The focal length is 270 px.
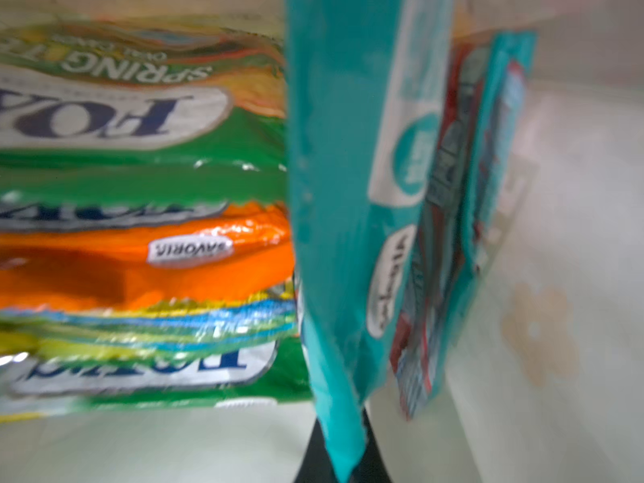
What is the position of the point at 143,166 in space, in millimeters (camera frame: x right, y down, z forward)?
(-48, -19, 77)

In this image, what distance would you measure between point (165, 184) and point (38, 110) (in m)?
0.037

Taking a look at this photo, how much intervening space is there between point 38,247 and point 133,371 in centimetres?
5.2

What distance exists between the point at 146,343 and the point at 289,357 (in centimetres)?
5.0

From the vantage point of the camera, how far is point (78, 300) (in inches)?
3.13

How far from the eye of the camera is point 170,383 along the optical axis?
0.107 m

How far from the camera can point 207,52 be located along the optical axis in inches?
3.93

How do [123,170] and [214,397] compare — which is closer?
[123,170]

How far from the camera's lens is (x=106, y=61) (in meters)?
0.092

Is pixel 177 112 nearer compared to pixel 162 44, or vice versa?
pixel 177 112

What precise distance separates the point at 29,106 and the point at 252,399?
0.354 ft

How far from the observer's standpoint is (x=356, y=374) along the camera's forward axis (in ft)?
0.237

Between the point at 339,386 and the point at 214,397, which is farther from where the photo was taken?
the point at 214,397

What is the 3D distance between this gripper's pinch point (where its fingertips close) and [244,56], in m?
0.117

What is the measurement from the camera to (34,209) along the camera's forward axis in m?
0.085

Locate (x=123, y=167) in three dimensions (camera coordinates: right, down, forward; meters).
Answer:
(-0.053, -0.019, 0.077)

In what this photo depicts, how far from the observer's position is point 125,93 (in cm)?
8.5

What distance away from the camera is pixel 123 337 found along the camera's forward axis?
86 millimetres

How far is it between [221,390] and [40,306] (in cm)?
6.0

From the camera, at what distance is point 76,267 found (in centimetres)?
8.1

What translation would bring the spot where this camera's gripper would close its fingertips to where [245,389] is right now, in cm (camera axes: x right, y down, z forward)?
(-3.5, 0.4, 1.3)

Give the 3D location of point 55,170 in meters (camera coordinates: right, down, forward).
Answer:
(-0.069, -0.017, 0.075)

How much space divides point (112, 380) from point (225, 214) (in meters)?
0.076

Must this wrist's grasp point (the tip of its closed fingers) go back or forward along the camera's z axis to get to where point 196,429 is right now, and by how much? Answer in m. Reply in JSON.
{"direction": "forward", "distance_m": 0.021}
